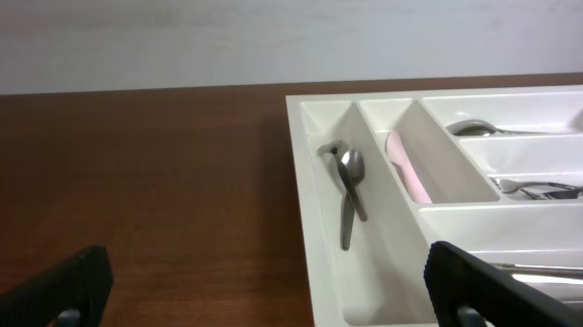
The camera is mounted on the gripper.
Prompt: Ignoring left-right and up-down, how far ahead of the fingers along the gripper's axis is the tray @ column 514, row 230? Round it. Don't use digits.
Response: fifteen centimetres

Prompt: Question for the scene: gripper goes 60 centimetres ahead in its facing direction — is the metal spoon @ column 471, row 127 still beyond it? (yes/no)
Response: no

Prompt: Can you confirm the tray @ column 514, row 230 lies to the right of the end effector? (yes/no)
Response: yes

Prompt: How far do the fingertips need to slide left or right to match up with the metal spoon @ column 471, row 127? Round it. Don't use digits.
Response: twenty-seven centimetres right

